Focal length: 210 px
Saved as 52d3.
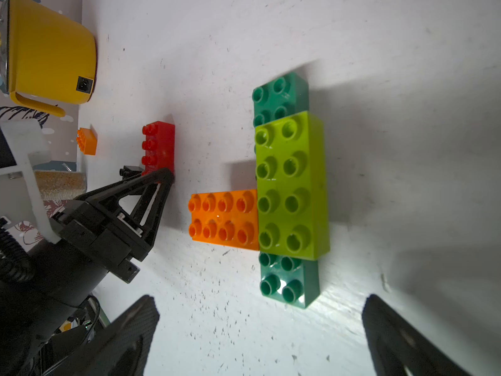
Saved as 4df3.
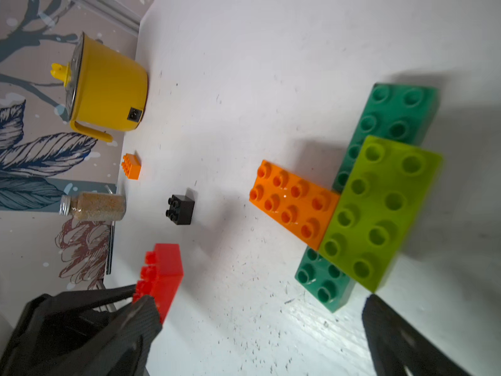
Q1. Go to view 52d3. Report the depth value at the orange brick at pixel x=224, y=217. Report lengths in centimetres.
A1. 13.7

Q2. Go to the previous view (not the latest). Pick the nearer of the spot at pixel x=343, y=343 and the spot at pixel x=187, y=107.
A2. spot at pixel x=343, y=343

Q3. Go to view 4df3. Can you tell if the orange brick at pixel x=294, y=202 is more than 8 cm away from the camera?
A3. yes

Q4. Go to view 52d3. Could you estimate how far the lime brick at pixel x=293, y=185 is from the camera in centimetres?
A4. 10.3

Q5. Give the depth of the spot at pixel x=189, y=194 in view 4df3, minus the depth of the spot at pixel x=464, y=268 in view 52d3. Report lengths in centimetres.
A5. 21.9

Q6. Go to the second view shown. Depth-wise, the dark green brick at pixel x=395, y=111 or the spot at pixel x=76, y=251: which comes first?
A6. dark green brick at pixel x=395, y=111

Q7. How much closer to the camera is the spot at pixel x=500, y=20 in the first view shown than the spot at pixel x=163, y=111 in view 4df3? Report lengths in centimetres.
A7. 33.5

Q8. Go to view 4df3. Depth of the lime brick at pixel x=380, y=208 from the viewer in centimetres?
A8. 9.5

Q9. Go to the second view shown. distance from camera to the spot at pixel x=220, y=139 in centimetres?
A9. 26.3

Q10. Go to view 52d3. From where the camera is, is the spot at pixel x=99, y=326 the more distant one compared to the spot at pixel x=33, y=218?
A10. yes

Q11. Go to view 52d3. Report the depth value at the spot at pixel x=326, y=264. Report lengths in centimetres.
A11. 12.8

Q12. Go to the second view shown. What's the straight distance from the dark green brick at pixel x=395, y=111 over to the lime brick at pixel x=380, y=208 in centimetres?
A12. 5.3

